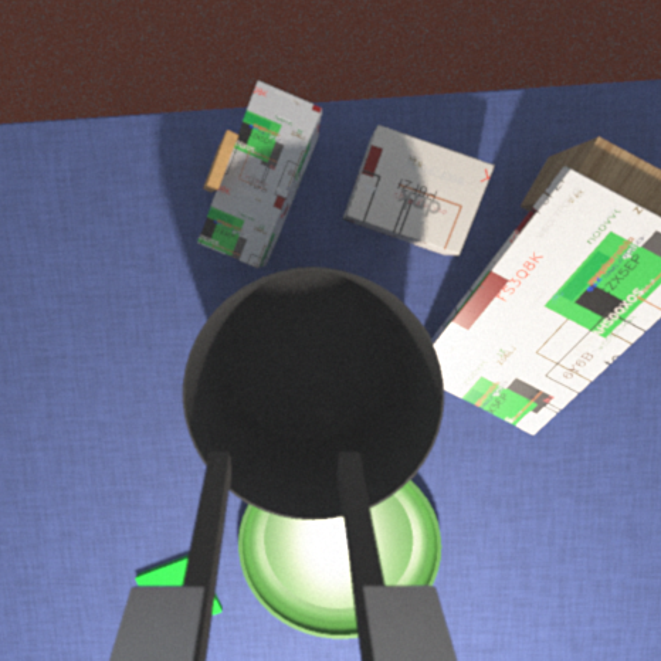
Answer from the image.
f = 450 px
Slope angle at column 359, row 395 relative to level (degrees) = 0
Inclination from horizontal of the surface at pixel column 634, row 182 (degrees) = 0
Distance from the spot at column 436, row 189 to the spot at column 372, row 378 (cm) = 19.0
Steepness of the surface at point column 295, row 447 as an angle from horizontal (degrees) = 87
